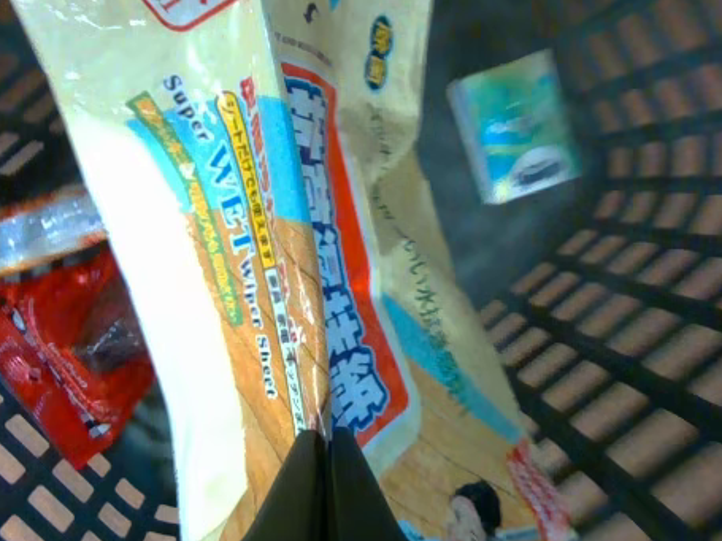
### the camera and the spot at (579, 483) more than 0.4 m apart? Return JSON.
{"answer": false}

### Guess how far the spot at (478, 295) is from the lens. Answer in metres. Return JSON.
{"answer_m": 0.330}

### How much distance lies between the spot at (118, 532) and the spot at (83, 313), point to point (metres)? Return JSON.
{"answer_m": 0.125}

